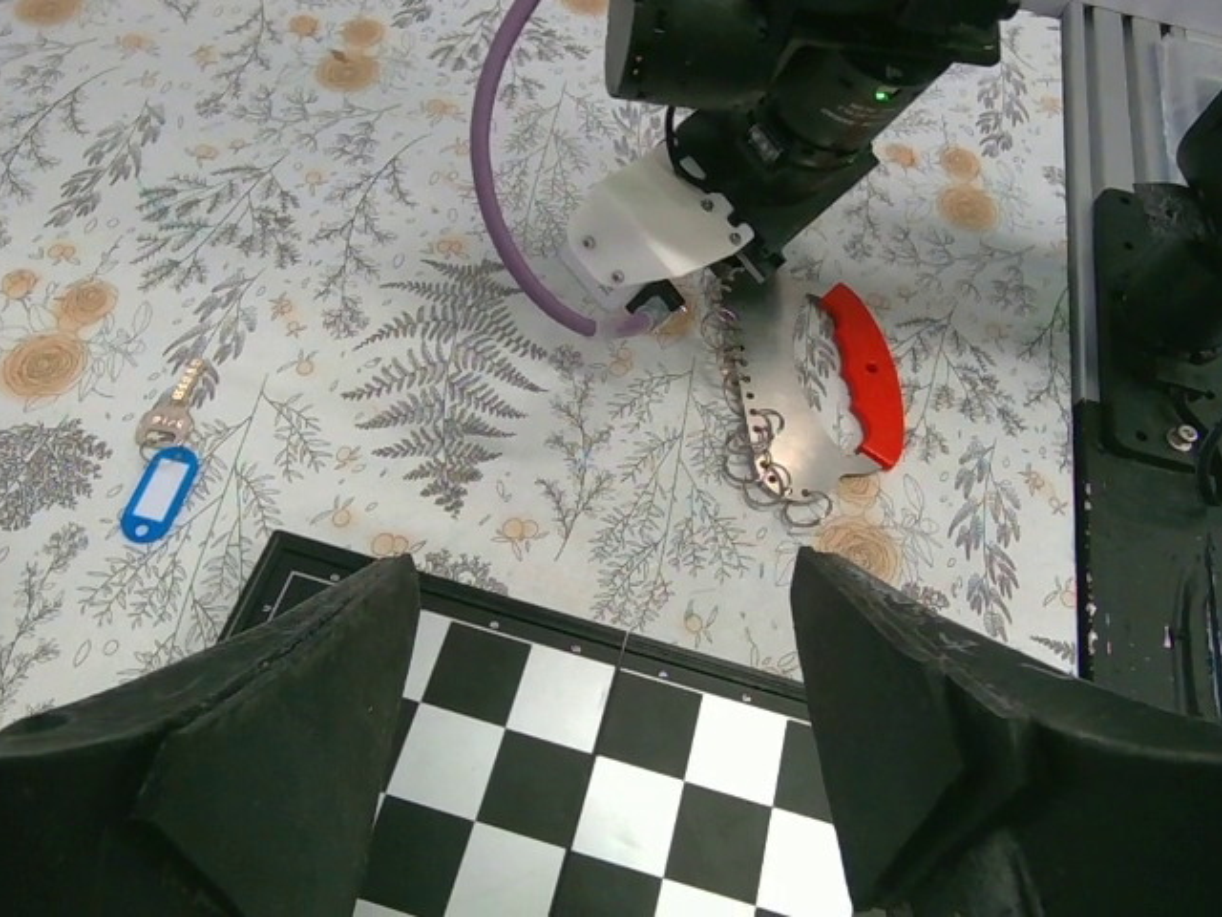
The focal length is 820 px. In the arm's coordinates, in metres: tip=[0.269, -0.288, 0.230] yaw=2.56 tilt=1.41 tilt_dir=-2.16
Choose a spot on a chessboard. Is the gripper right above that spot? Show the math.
Chessboard: pixel (606, 784)
Where the gripper would land: (573, 771)
Error right in the picture ≈ 0.014 m
Error up in the picture ≈ -0.004 m
Picture right, in the arm's axes = (cos(yaw), sin(yaw)) = (cos(2.56), sin(2.56)) = (-0.836, 0.549)
Picture up, in the arm's axes = (-sin(yaw), cos(yaw)) = (-0.549, -0.836)
Move = error right * picture right + error up * picture up = 0.014 * (-0.836, 0.549) + (-0.004) * (-0.549, -0.836) = (-0.010, 0.011) m
Target = tip + move = (0.269, -0.288) + (-0.010, 0.011) = (0.259, -0.277) m
Distance to move = sqrt((-0.010)^2 + 0.011^2) = 0.015 m
Lined up (within 0.02 m)? 0.015 < 0.02, so yes
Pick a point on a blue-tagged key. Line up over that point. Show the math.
Blue-tagged key: pixel (151, 514)
Where the gripper would land: (573, 771)
Error right in the picture ≈ -0.195 m
Error up in the picture ≈ 0.109 m
Picture right, in the arm's axes = (cos(yaw), sin(yaw)) = (cos(2.56), sin(2.56)) = (-0.836, 0.549)
Picture up, in the arm's axes = (-sin(yaw), cos(yaw)) = (-0.549, -0.836)
Move = error right * picture right + error up * picture up = -0.195 * (-0.836, 0.549) + 0.109 * (-0.549, -0.836) = (0.103, -0.198) m
Target = tip + move = (0.269, -0.288) + (0.103, -0.198) = (0.372, -0.486) m
Distance to move = sqrt(0.103^2 + (-0.198)^2) = 0.223 m
Lined up already (within 0.02 m)? 0.223 >= 0.02, so no
